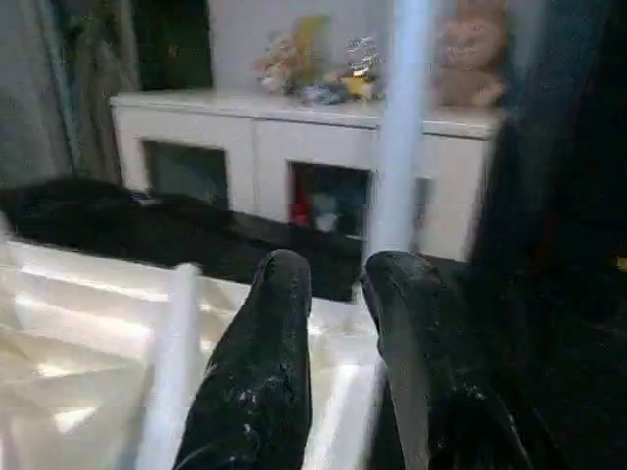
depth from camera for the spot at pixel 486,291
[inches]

Looks like 16.6 in.

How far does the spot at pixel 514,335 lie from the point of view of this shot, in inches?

About 13.6 in.

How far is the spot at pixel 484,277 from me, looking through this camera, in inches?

17.7 in, roughly.

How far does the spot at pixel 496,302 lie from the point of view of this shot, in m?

About 0.400 m.

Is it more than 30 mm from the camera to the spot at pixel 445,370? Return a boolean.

true

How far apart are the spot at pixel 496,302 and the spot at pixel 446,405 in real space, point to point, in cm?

Estimated: 37.9 cm.

